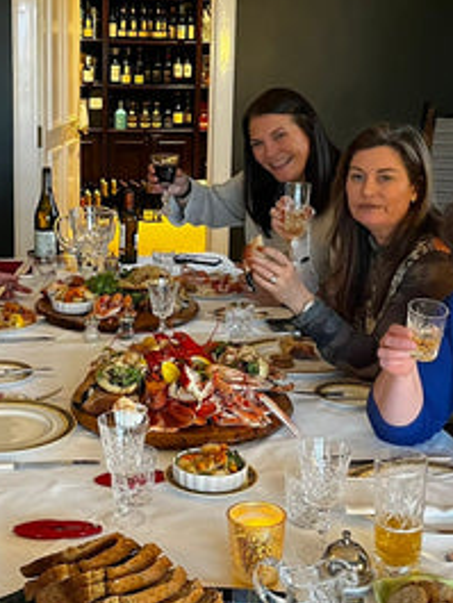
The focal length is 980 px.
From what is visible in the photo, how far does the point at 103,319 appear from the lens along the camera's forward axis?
262 cm

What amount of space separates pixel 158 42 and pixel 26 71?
236cm

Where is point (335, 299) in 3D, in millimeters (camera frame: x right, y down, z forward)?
(295, -9, 2676)

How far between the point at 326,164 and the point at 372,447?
63.3 inches

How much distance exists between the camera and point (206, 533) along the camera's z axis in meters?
1.50

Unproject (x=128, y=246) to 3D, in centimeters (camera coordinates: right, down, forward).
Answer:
(-39, -22, 383)

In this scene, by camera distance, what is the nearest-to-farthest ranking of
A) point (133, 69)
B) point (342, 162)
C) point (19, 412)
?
point (19, 412) → point (342, 162) → point (133, 69)

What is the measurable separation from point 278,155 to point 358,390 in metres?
1.34

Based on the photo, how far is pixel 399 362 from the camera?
173cm

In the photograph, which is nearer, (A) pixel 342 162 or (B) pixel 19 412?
(B) pixel 19 412

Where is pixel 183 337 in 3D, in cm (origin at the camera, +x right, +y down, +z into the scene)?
(-10, 8, 227)

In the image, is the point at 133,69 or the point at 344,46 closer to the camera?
the point at 344,46

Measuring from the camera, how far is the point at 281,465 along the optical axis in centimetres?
177

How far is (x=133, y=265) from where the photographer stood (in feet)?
11.6

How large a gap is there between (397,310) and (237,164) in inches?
128

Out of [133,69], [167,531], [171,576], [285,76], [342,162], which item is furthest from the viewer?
[133,69]

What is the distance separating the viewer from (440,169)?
513 cm

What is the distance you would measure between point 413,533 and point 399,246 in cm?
110

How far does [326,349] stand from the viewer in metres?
2.24

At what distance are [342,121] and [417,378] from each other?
3.76m

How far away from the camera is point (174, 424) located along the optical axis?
1874 mm

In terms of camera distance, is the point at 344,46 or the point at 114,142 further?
the point at 114,142

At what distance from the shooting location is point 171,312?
8.33ft
